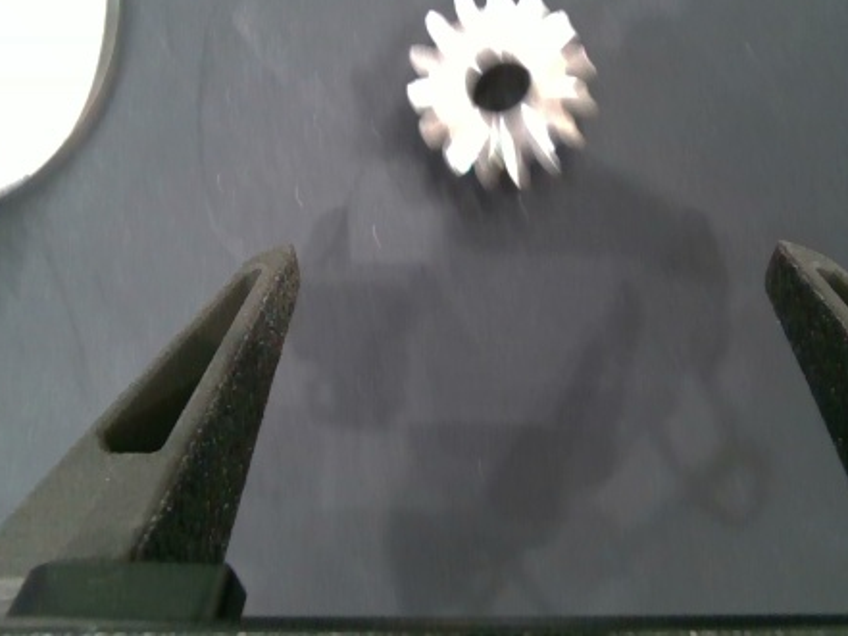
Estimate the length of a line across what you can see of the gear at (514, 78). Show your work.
Real size ≈ 4.2 cm
Opposite edges: (419, 126), (579, 46)
Apparent size = √((579 - 419)² + (126 - 46)²) = 179 px
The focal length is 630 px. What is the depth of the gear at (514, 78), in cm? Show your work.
Depth = focal length · real size / apparent size = 630 · 4.2 / 179 = 14.8 cm
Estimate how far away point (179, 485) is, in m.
0.073
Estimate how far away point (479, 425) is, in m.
0.200
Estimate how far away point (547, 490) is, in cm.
20.7
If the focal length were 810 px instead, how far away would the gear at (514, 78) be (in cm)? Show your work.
Depth = focal length · real size / apparent size = 810 · 4.2 / 179 = 19.0 cm
